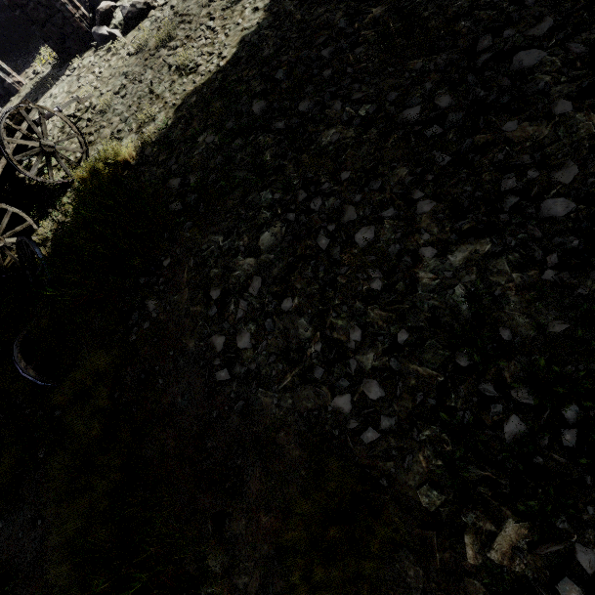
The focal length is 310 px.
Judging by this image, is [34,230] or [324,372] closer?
[324,372]

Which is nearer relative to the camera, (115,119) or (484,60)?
(484,60)

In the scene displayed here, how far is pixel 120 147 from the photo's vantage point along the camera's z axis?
522 cm

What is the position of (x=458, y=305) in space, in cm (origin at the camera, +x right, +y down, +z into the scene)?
(120, 6, 233)

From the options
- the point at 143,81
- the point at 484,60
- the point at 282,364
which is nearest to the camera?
the point at 282,364

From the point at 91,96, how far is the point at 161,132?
9.65 feet

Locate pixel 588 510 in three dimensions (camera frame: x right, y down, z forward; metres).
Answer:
(1.54, 1.12, 1.66)

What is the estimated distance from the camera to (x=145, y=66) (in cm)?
623

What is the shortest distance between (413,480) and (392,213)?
2.10 meters

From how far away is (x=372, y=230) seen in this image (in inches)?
112

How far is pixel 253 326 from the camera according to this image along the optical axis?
3.00m

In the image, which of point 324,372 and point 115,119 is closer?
point 324,372

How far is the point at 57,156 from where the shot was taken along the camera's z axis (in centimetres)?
530

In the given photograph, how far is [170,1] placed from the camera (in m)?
7.07

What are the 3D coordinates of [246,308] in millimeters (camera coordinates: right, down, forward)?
(-502, 109, 3098)

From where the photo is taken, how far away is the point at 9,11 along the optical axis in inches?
378

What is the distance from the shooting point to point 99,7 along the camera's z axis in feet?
23.8

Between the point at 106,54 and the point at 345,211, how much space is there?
8.14m

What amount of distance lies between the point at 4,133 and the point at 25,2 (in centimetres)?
529

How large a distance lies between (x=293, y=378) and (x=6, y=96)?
39.7ft

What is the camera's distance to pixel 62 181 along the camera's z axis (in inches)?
213

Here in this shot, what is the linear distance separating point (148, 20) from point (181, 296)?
756 centimetres

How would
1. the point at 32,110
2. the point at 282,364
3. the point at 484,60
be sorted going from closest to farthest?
1. the point at 282,364
2. the point at 484,60
3. the point at 32,110
